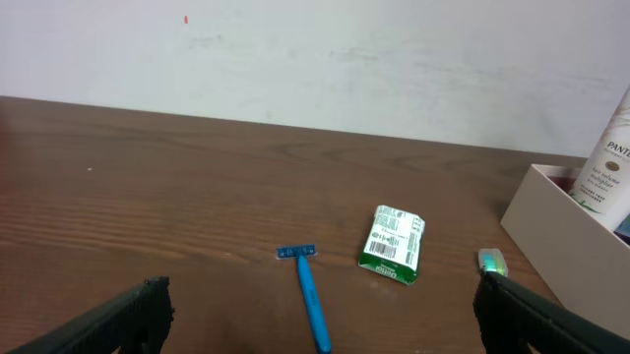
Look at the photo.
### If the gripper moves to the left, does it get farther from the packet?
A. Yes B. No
A

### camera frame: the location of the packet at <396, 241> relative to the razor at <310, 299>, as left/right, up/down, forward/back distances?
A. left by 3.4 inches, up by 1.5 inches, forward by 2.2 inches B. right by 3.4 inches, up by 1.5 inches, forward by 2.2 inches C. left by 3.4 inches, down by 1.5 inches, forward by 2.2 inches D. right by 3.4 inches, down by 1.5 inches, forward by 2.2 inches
B

